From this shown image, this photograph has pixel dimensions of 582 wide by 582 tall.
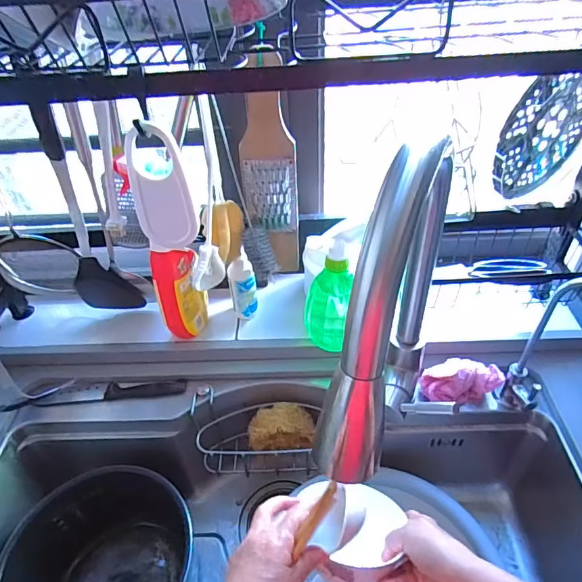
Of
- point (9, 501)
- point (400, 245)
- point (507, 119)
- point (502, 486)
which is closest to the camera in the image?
point (400, 245)

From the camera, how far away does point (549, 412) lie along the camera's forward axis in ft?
2.002

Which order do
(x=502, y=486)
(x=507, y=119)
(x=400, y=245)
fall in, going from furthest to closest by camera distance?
1. (x=502, y=486)
2. (x=507, y=119)
3. (x=400, y=245)

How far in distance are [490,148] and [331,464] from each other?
419mm

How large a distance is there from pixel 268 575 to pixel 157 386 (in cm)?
35.1

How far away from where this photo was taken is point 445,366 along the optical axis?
62.5 centimetres

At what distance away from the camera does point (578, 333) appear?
0.611 meters

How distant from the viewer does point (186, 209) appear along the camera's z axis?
0.325m

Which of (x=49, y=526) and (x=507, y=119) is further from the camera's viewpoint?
(x=49, y=526)

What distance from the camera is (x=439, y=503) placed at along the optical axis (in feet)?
1.990

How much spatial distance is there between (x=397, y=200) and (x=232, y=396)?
19.20 inches

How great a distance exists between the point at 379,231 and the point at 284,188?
32.8 centimetres

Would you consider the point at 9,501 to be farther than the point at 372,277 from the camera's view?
Yes

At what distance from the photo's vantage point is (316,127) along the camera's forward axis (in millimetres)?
629

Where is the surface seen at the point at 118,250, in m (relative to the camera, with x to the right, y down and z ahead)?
(-0.247, -0.058, 0.642)

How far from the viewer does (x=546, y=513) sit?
24.34 inches

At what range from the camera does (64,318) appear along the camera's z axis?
797 mm

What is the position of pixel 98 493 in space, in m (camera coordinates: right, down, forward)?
(-0.311, 0.327, 0.722)

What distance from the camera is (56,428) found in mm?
659

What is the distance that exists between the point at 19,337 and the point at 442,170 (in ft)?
2.291

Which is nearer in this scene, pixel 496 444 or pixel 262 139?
pixel 262 139

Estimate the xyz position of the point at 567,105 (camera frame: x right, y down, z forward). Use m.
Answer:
(0.350, -0.235, 0.566)

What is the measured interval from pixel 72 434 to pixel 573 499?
0.690 meters
